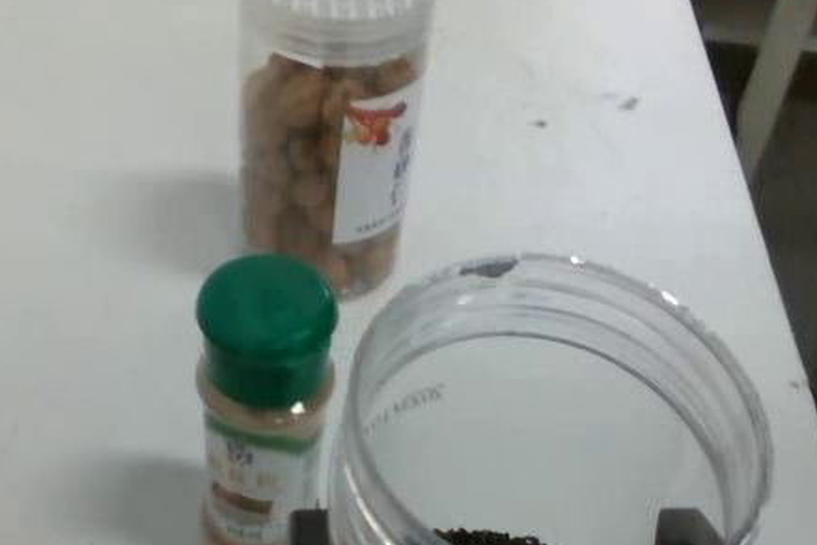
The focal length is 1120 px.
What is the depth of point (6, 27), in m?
0.543
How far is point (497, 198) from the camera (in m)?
0.480
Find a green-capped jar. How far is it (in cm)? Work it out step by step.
Location: (265, 307)
Edge pixels: (206, 413), (323, 413)
Size in the image = 323 - 206 = 117 px
Real size ≈ 3.2 cm
Distance from the camera = focal length × real size / size in the image = 1120 × 3.2 / 117 = 30.6 cm
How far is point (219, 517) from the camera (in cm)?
33.9
